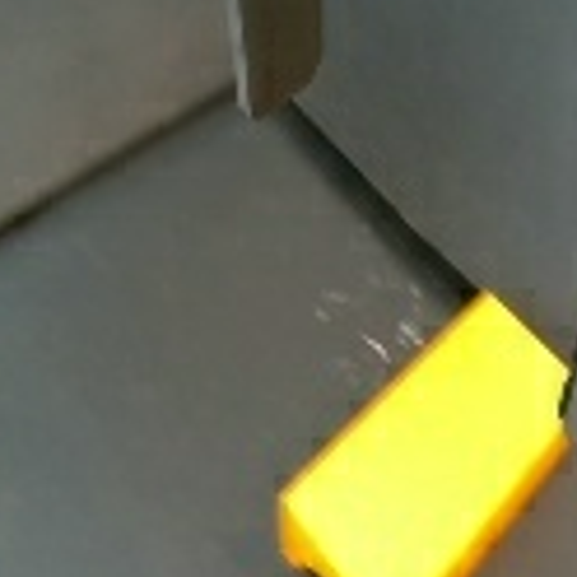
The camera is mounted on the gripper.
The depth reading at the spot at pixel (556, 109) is 28 cm.
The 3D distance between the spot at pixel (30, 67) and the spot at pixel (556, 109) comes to 21 cm.
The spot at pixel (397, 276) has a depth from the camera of 31 cm.
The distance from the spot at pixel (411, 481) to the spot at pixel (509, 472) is 3 cm.
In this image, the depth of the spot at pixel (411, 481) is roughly 22 cm.
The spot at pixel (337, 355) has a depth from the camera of 29 cm.
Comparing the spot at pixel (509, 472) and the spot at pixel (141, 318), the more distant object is the spot at pixel (141, 318).
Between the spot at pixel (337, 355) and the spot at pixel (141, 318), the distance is 8 cm.
